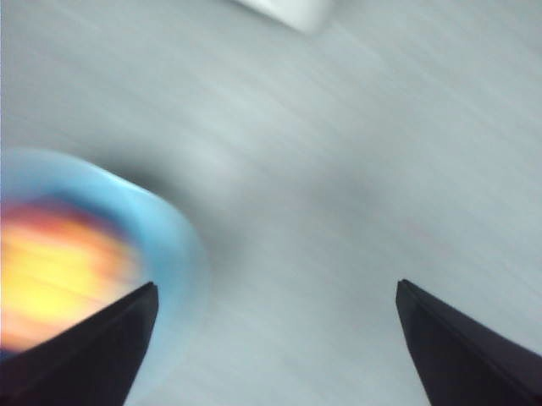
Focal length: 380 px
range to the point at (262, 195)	26.8 centimeters
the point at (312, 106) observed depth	29.2 centimeters
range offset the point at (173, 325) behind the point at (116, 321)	14.1 centimeters
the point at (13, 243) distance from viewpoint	17.1 centimeters
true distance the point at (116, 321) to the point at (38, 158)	18.9 centimeters
